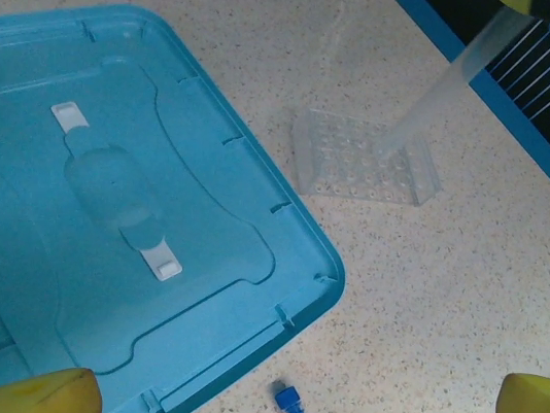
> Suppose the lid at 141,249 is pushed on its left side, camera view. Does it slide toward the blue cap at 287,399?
yes
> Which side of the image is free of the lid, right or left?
right
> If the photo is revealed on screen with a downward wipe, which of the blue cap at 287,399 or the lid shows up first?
the lid
